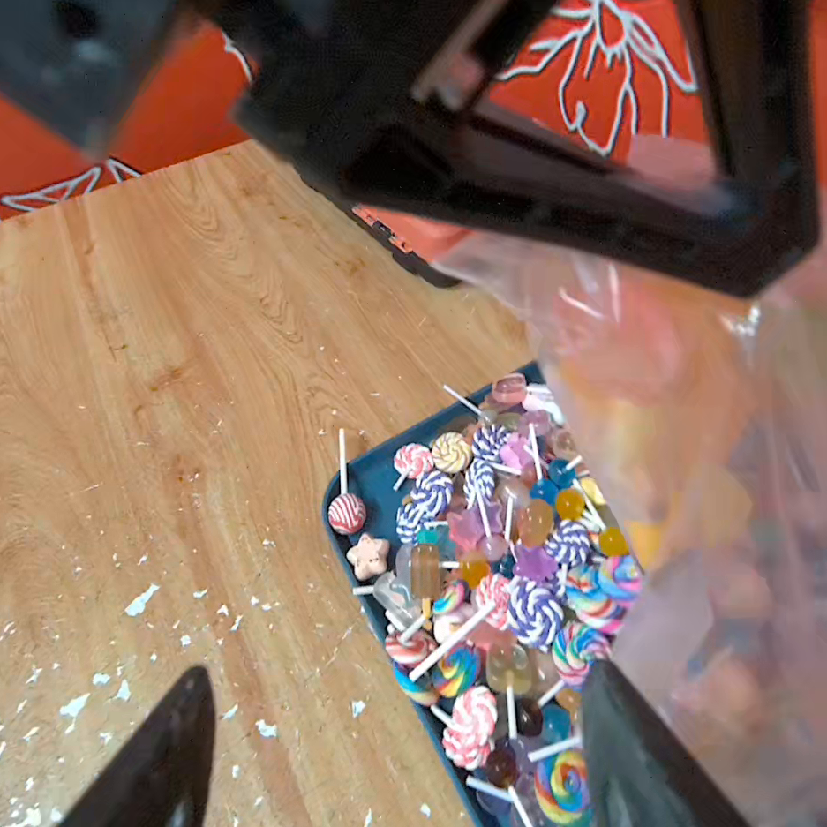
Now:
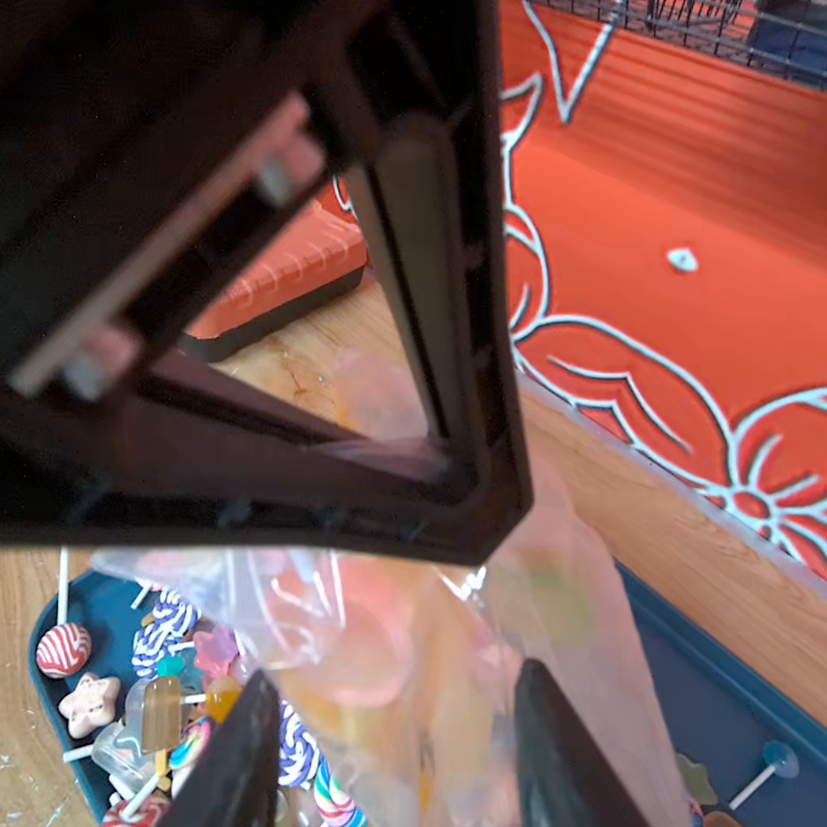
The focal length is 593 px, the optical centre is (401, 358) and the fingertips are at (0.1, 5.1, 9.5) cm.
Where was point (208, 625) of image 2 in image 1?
[457, 508]
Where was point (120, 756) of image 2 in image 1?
[394, 598]
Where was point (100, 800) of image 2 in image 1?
[380, 626]
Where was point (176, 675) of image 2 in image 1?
[434, 544]
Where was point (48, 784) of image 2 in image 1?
[342, 609]
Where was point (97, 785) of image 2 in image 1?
[378, 615]
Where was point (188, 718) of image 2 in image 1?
[444, 579]
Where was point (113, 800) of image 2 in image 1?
[390, 629]
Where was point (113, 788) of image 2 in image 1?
[389, 621]
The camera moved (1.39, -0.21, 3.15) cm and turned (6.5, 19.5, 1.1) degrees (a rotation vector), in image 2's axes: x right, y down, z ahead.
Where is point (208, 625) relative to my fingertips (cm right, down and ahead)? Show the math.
Same point in image 1: (457, 508)
Lens distortion: small
Without the rotation = (457, 508) rotated by (-6.5, -19.5, -1.1) degrees = (254, 588)
Shift in x = 254 - 208 = 46 px
Pixels from centre = 254 - 401 = -147 px
Depth = (focal length × move right - pixels from centre × move ahead) / shift = (593 × 1.39 - (-147) × 3.15) / 46 = (824.27 - (-463.05)) / 46 = 1287.32 / 46 = 28.0 cm
Right of the camera ≈ -9.1 cm
Down from the camera ≈ 11.8 cm
Offset = (right, down, depth) - fingertips = (-9.1, 11.8, 28.0) - (0.1, 5.1, 9.5) = (-9.2, 6.7, 18.5) cm
Would closing now pinch that exact spot? no
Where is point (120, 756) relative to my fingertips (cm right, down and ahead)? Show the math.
Same point in image 1: (394, 598)
Lens distortion: small
Without the rotation = (394, 598) rotated by (-6.5, -19.5, -1.1) degrees = (182, 702)
Shift in x = 182 - 120 = 62 px
Pixels from centre = 182 - 401 = -219 px
Depth = (focal length × move right - pixels from centre × move ahead) / shift = (593 × 1.39 - (-219) × 3.15) / 62 = (824.27 - (-689.85)) / 62 = 1514.12 / 62 = 24.4 cm
Right of the camera ≈ -11.5 cm
Down from the camera ≈ 15.3 cm
Offset = (right, down, depth) - fingertips = (-11.5, 15.3, 24.4) - (0.1, 5.1, 9.5) = (-11.6, 10.2, 14.9) cm
Would closing now pinch that exact spot? no
